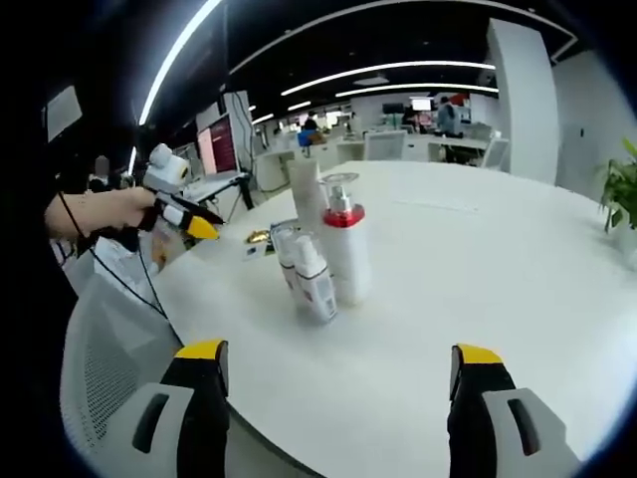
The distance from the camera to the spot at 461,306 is 23.2 cm.
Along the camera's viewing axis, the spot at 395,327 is 23.2 cm out.
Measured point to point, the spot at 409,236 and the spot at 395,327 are 21.2 cm apart.
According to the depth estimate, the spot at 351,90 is 438.1 cm from the camera.
